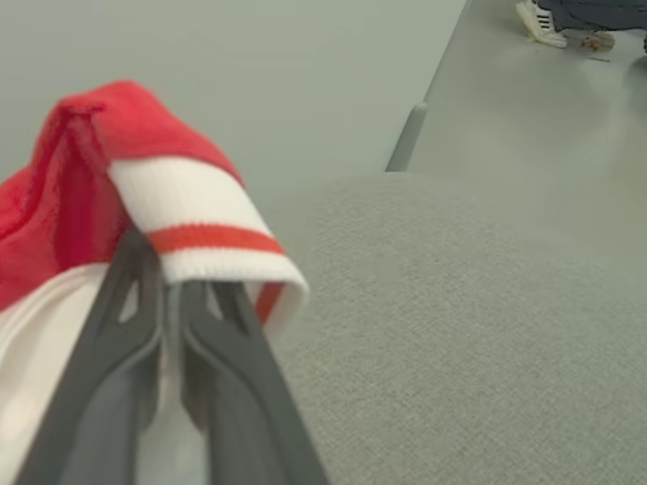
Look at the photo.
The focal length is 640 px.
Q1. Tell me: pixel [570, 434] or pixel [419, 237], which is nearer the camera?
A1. pixel [570, 434]

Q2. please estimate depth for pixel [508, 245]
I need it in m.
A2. 0.628 meters

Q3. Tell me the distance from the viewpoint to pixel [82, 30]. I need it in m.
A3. 0.592 meters

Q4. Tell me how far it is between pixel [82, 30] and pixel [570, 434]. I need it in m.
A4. 0.528 meters

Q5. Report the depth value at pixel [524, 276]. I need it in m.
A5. 0.581 meters

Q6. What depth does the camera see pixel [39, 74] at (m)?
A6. 0.578 meters

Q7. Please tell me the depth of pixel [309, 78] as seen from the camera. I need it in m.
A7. 0.923 meters

